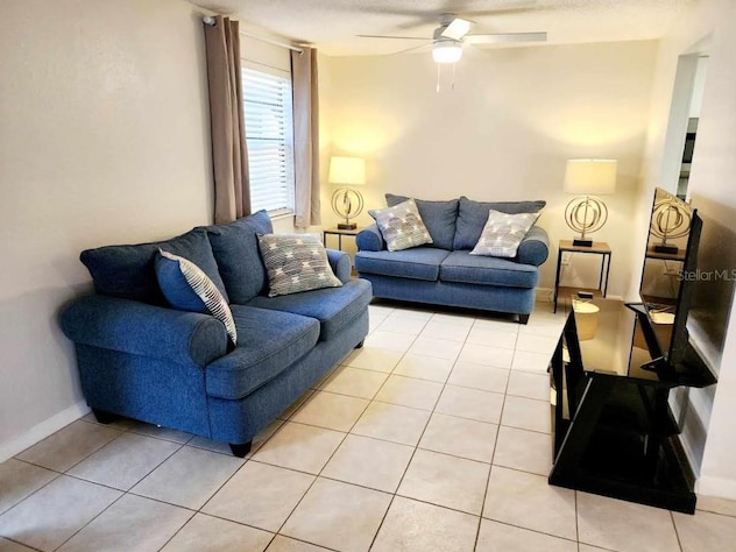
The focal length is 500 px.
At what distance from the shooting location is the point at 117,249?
8.16 ft

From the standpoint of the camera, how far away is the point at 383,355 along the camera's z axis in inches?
135

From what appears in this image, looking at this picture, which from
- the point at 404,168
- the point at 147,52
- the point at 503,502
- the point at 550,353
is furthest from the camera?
the point at 404,168

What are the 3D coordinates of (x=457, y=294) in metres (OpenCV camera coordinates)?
(0.74, 0.15, 4.14)

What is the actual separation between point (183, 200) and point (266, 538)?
7.22ft

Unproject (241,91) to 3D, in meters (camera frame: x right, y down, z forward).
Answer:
(-0.89, -1.30, 3.54)

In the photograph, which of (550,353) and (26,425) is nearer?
(26,425)

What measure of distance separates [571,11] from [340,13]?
1512 millimetres

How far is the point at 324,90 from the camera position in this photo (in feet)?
16.6

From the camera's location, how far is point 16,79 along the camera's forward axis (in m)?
2.18

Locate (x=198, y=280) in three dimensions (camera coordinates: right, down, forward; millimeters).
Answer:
(-798, 19, 2367)

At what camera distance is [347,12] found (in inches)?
132

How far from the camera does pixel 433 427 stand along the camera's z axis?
2552mm

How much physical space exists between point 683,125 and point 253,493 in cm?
368

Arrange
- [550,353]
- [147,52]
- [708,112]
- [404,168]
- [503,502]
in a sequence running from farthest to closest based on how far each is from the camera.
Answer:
[404,168], [550,353], [147,52], [708,112], [503,502]

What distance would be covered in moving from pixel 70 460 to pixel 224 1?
272 centimetres

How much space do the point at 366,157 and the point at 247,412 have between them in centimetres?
353

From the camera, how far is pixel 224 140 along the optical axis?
3.41 meters

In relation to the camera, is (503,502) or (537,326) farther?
(537,326)

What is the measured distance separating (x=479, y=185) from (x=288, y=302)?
8.57 feet

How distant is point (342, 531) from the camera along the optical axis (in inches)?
73.4

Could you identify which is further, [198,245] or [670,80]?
[670,80]

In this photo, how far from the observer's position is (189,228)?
3340 mm
